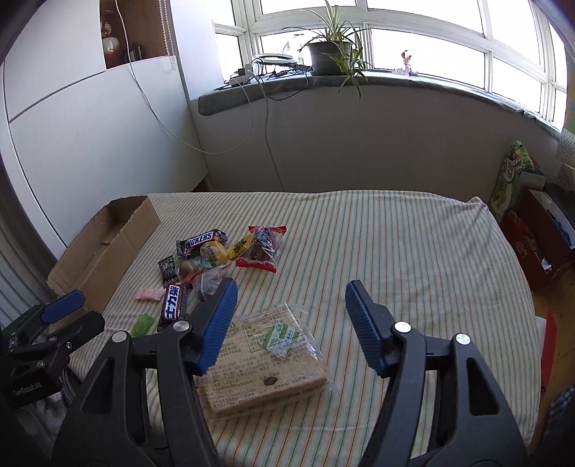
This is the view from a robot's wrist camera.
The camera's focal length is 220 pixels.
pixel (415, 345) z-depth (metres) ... 0.06
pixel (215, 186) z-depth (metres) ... 0.88
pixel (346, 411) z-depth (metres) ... 0.14
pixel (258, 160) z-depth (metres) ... 0.75
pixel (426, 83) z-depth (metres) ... 0.46
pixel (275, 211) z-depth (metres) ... 0.37
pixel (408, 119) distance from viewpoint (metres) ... 0.54
